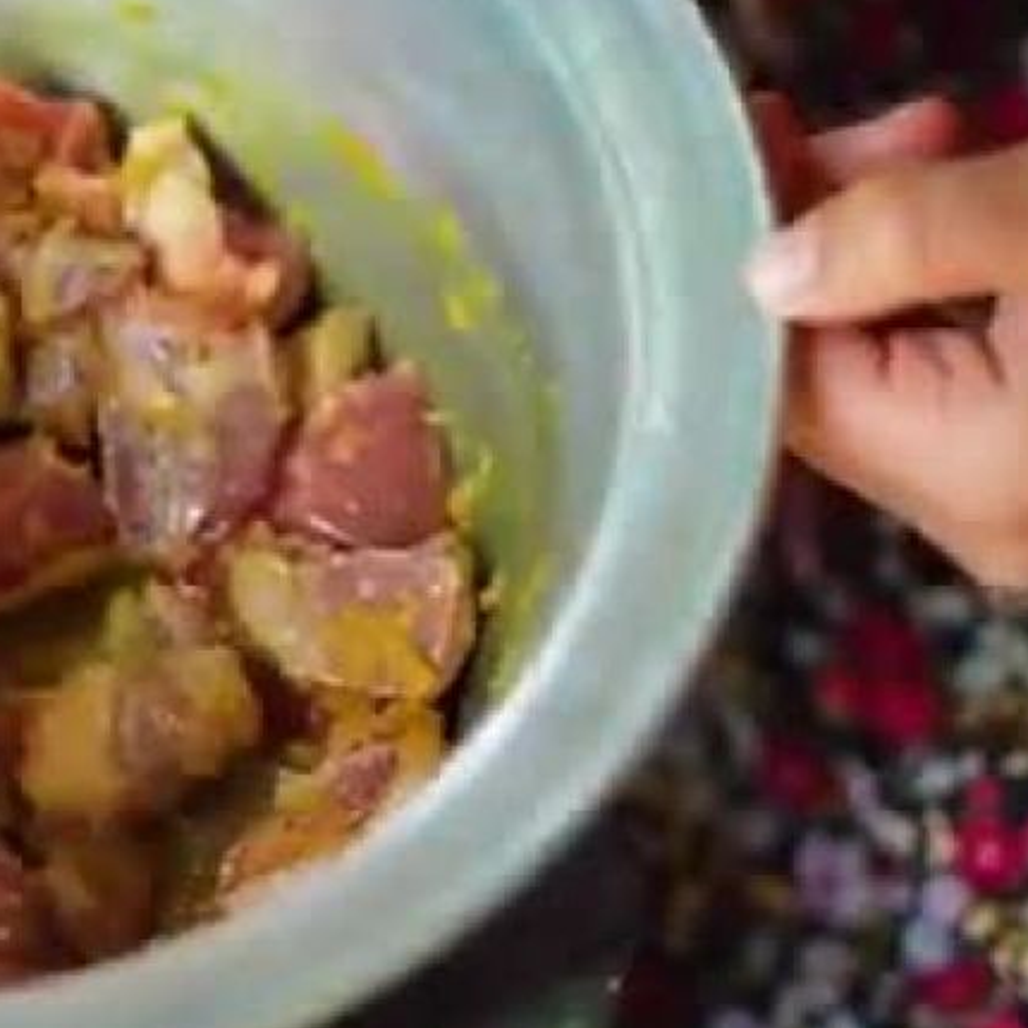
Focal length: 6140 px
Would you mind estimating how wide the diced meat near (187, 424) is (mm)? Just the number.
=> 32
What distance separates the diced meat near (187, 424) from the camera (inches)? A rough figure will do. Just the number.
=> 43
